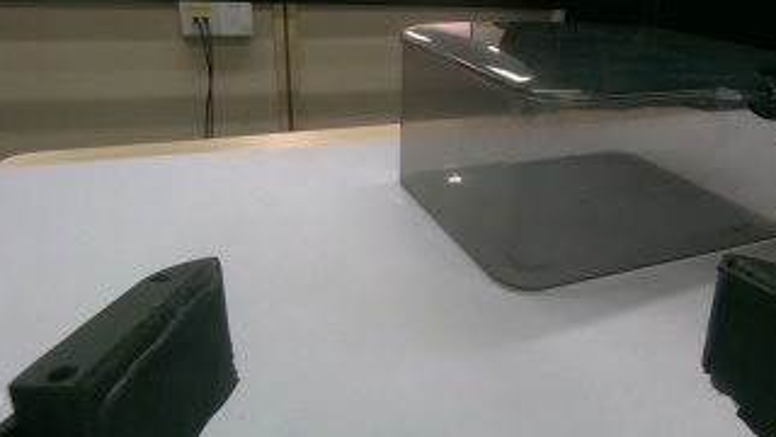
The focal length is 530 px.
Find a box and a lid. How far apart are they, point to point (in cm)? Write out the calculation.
Box: pixel (595, 166), depth ≈ 24.3 cm
Lid: pixel (583, 64), depth ≈ 26.8 cm
Offset across the image ≈ 5.6 cm
Depth offset = 26.8 - 24.3 = 2.5 cm
Total distance = sqrt(offset across the image^2 + depth offset^2) = sqrt(5.6^2 + 2.5^2) = 6.1 cm
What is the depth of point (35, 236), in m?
0.29
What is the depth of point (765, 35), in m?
1.21
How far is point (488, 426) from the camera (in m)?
0.20
